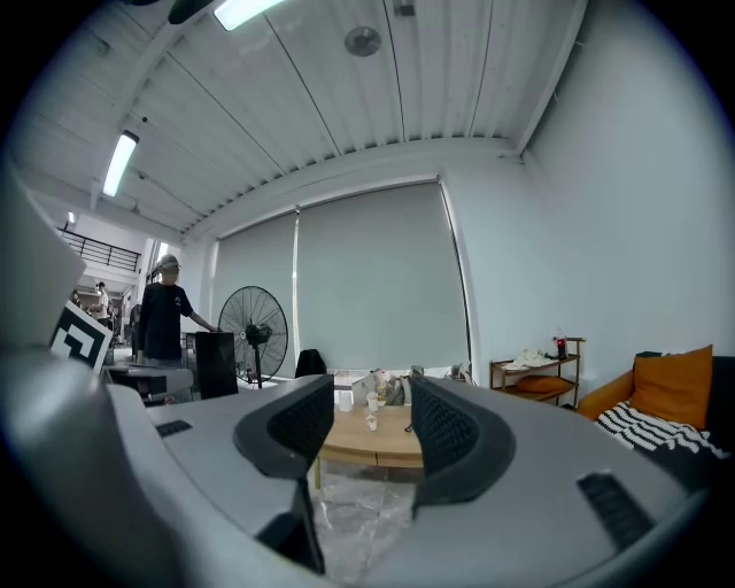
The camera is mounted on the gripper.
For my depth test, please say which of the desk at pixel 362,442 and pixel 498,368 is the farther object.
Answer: Pixel 498,368
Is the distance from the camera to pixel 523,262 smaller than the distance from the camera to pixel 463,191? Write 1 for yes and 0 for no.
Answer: 1
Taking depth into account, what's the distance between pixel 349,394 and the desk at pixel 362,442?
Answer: 432 millimeters
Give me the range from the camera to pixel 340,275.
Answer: 1763 millimeters
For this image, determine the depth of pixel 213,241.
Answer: 2302 millimeters
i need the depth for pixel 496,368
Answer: 1071 millimeters
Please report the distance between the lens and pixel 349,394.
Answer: 1154 millimeters
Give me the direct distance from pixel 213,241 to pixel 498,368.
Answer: 4101 millimeters
